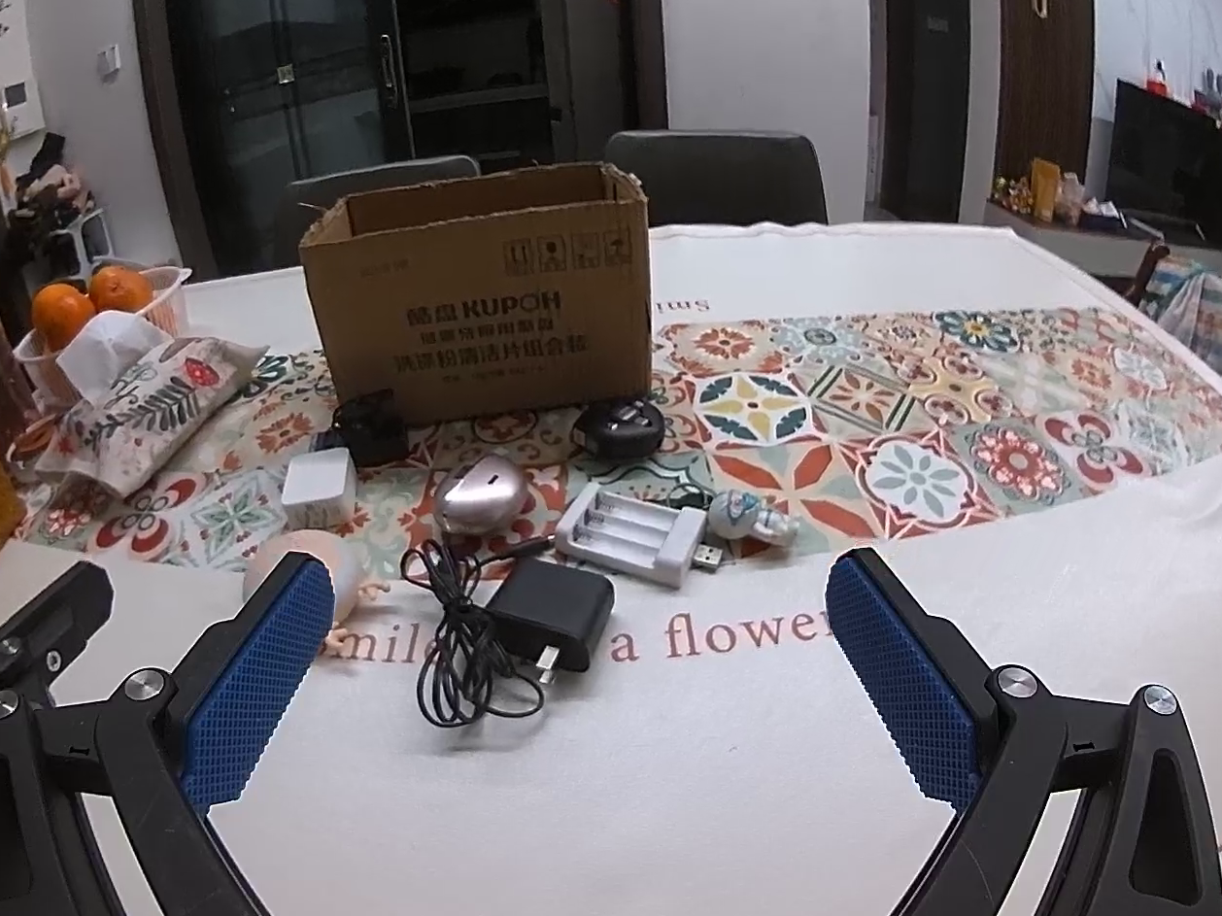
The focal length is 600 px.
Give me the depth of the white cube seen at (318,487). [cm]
34.3 centimeters
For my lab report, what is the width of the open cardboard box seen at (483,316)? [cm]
22.6 centimeters
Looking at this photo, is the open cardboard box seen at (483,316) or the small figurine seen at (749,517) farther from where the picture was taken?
the open cardboard box
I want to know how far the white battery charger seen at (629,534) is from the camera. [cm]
31.8 centimeters
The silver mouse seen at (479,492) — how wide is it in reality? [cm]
4.0 centimeters
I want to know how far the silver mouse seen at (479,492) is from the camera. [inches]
12.7 inches
